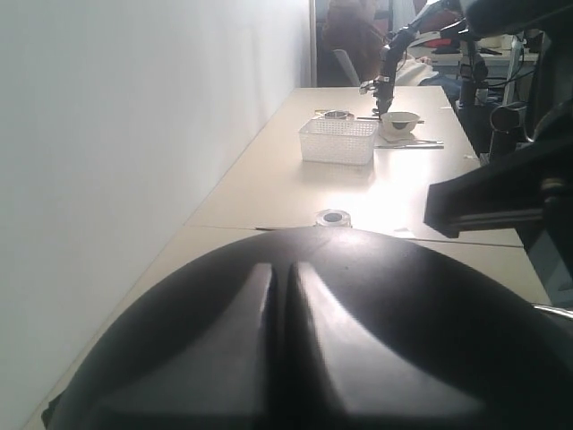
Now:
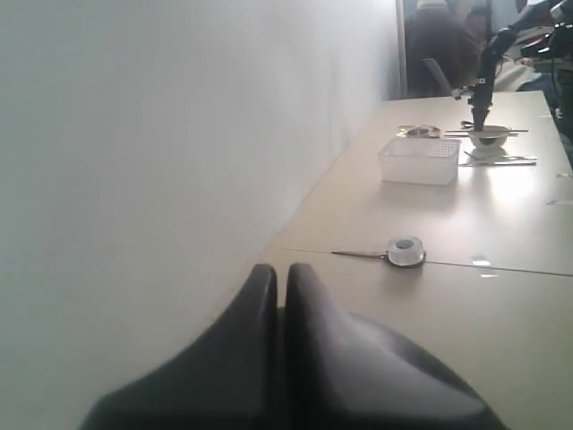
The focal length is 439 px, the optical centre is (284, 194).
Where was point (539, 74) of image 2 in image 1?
[437, 73]
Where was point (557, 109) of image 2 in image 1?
[457, 101]
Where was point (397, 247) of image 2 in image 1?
[326, 221]
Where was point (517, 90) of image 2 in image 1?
[419, 84]
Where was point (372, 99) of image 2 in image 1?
[287, 83]
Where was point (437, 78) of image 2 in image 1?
[346, 70]
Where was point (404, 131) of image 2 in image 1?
[319, 114]
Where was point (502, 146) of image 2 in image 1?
[411, 131]
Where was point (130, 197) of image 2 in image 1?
[22, 143]
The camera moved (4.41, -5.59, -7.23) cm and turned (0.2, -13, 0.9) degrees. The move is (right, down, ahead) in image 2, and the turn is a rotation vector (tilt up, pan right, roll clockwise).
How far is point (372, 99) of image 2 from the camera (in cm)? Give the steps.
In image 1: (287, 83)
Lens distortion: small
Without the rotation = (287, 83) rotated by (-0.2, 13, -0.9) degrees = (387, 81)
Shift in y = 81 - 99 = -18 px
Pixels from centre = 81 - 194 = -113 px
Depth = (focal length * move down - pixels from centre * move ahead) / shift = (439 * (-5.59) - (-113) * (-7.23)) / (-18) = (-2454.01 - 816.99) / (-18) = -3271 / (-18) = 181.7 cm
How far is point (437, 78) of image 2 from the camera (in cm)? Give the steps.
In image 1: (346, 70)
Lens distortion: small
Without the rotation = (346, 70) rotated by (-0.2, 13, -0.9) degrees = (451, 62)
Shift in y = 62 - 78 = -16 px
Pixels from centre = 62 - 194 = -132 px
Depth = (focal length * move down - pixels from centre * move ahead) / shift = (439 * (-5.59) - (-132) * (-7.23)) / (-16) = (-2454.01 - 954.36) / (-16) = -3408.37 / (-16) = 213.0 cm
